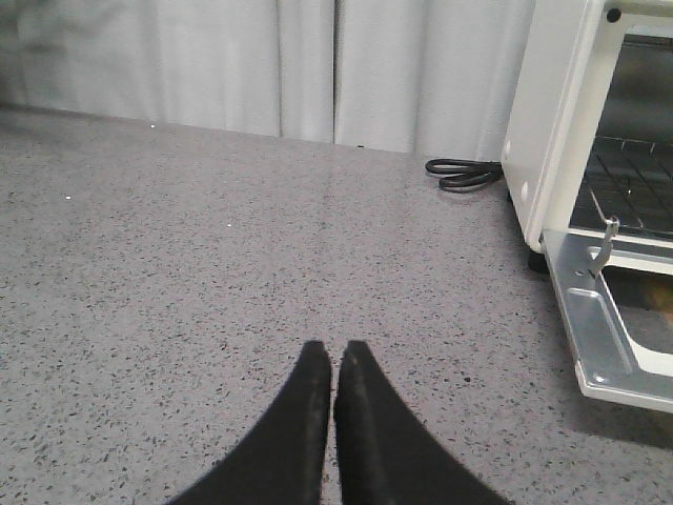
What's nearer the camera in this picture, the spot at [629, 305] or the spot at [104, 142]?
The spot at [629, 305].
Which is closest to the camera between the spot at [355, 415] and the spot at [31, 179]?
The spot at [355, 415].
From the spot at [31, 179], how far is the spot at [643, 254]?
53.4 centimeters.
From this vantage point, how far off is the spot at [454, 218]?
49.0 centimeters.
